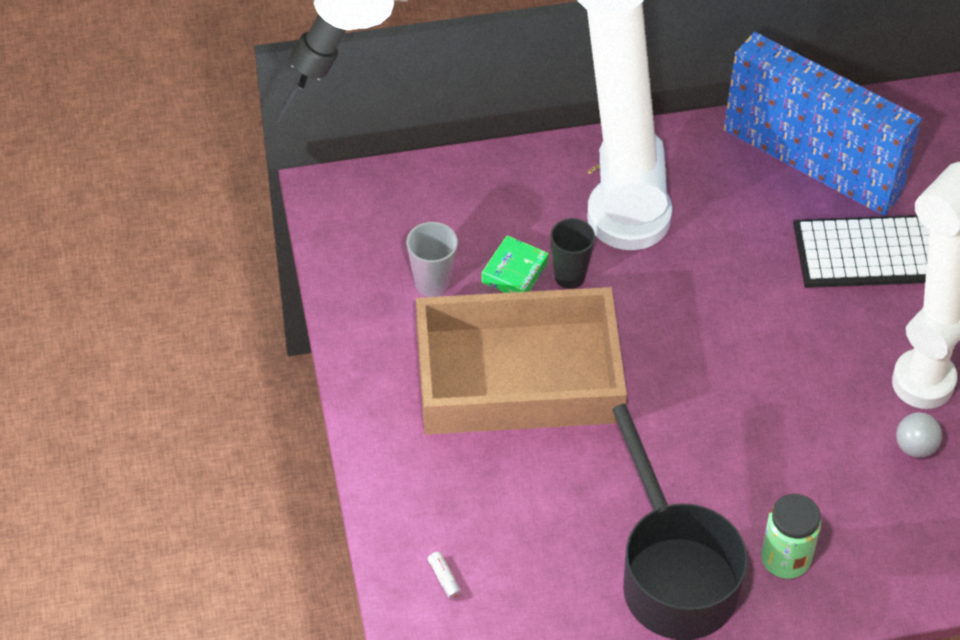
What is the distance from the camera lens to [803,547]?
10.038ft

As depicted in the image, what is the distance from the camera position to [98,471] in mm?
4045

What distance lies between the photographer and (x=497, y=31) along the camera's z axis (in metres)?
3.586

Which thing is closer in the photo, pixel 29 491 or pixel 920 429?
pixel 920 429

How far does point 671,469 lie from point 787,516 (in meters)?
0.246

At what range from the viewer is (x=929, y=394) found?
3.282 meters

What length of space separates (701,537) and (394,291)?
0.643 metres

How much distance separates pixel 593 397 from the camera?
3.226 metres

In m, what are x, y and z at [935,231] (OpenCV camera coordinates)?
(0.630, -0.122, 3.018)

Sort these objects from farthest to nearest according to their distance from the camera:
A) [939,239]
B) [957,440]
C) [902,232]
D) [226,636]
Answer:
[226,636] → [902,232] → [957,440] → [939,239]

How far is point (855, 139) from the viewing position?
3445mm

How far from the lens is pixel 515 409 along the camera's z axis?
127.40 inches

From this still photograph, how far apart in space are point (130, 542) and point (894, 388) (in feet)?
4.743

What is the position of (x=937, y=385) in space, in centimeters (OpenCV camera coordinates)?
(69.0, 9.9, 329.2)

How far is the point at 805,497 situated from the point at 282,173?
104.8cm

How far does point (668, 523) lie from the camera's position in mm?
3128

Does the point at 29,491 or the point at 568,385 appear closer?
the point at 568,385
